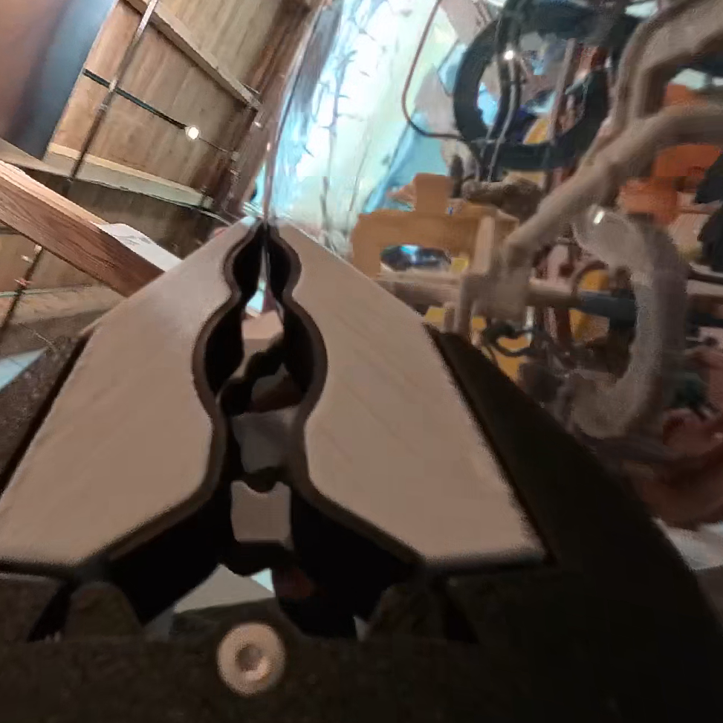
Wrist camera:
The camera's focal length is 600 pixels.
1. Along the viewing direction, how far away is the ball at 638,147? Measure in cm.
10.5 cm
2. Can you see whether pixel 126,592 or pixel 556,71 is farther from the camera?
pixel 556,71
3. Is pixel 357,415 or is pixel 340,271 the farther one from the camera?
pixel 340,271
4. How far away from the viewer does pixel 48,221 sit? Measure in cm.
202.3 cm
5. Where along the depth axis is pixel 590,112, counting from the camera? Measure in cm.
11.0 cm
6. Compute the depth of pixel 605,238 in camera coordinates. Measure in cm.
11.0 cm
